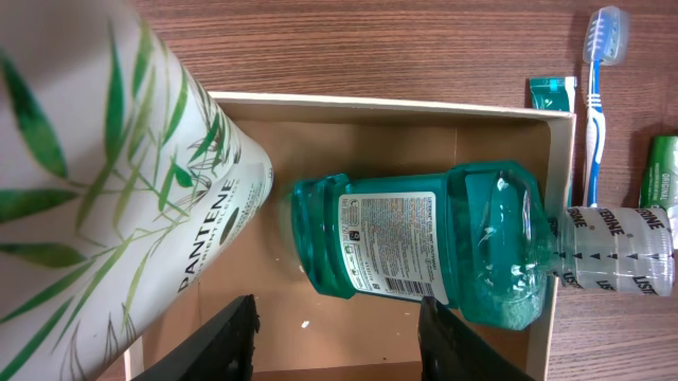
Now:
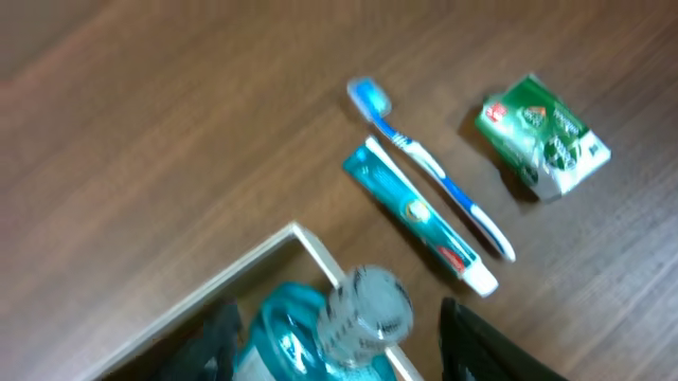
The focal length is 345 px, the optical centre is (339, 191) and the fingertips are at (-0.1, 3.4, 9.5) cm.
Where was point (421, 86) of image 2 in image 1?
[647, 65]
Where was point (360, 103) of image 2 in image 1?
[598, 35]
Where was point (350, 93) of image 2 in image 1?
[596, 16]
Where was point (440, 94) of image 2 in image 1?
[653, 87]
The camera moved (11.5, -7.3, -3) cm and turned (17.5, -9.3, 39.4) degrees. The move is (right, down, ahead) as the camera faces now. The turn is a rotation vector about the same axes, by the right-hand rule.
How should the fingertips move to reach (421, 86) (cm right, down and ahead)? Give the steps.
Match in image 1: (647, 65)
Lens distortion: small
Without the rotation = (647, 65) rotated by (-17.5, 9.3, -39.4) degrees = (578, -18)
Disparity in x = 578 - 421 = 157 px
Pixels from centre = 578 - 339 = 239 px
Depth = (focal length × move right - pixels from centre × move ahead) / disparity = (345 × 11.5 - 239 × (-3)) / 157 = (3967.5 - (-717)) / 157 = 4684.5 / 157 = 29.8 cm
Right of the camera = (x - centre x) × depth / focal length = (421 - 339) × 29.8 / 345 = 7.1 cm
Down from the camera = (y - centre y) × depth / focal length = (86 - 191) × 29.8 / 345 = -9.1 cm
Offset = (right, down, depth) - fingertips = (7.1, -9.1, 29.8) - (-0.1, 3.4, 9.5) = (7.2, -12.5, 20.3) cm
Would closing now pinch that exact spot? no
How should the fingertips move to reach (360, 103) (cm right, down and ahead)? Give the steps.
Match in image 1: (598, 35)
Lens distortion: small
Without the rotation = (598, 35) rotated by (-17.5, 9.3, -39.4) degrees = (518, -2)
Disparity in x = 518 - 360 = 158 px
Pixels from centre = 518 - 339 = 179 px
Depth = (focal length × move right - pixels from centre × move ahead) / disparity = (345 × 11.5 - 179 × (-3)) / 158 = (3967.5 - (-537)) / 158 = 4504.5 / 158 = 28.5 cm
Right of the camera = (x - centre x) × depth / focal length = (360 - 339) × 28.5 / 345 = 1.7 cm
Down from the camera = (y - centre y) × depth / focal length = (103 - 191) × 28.5 / 345 = -7.3 cm
Offset = (right, down, depth) - fingertips = (1.7, -7.3, 28.5) - (-0.1, 3.4, 9.5) = (1.8, -10.7, 19.0) cm
Would closing now pinch that exact spot? no
